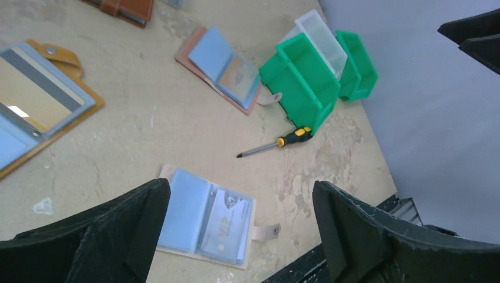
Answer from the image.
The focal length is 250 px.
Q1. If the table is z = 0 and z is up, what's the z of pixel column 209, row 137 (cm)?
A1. 0.0

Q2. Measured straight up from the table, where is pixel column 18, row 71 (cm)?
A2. 1.7

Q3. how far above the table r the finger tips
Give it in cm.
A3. 21.1

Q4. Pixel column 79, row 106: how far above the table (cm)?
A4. 1.7

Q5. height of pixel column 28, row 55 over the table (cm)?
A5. 1.8

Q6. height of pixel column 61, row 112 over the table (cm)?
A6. 1.6

